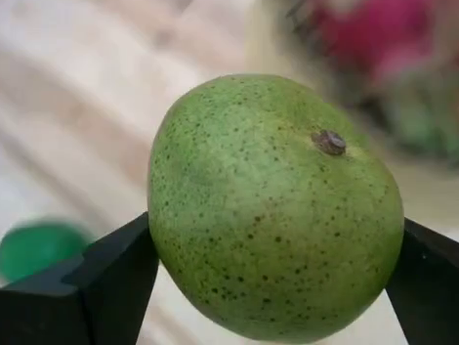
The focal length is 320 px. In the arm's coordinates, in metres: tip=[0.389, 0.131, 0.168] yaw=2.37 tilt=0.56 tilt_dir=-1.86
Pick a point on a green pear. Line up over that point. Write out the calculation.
Green pear: at (275, 208)
Where the gripper would land: (262, 225)
Offset right in the picture ≈ 0.011 m
Offset up in the picture ≈ 0.005 m
Picture right, in the arm's axes = (cos(yaw), sin(yaw)) = (cos(2.37), sin(2.37)) = (-0.717, 0.697)
Picture up, in the arm's axes = (-sin(yaw), cos(yaw)) = (-0.697, -0.717)
Move = offset right * picture right + offset up * picture up = 0.011 * (-0.717, 0.697) + 0.005 * (-0.697, -0.717) = (-0.011, 0.004) m
Target = tip + move = (0.389, 0.131) + (-0.011, 0.004) = (0.378, 0.135) m
Length of the move = sqrt((-0.011)^2 + 0.004^2) = 0.012 m
Lined up already (within 0.02 m)? 0.012 < 0.02, so yes
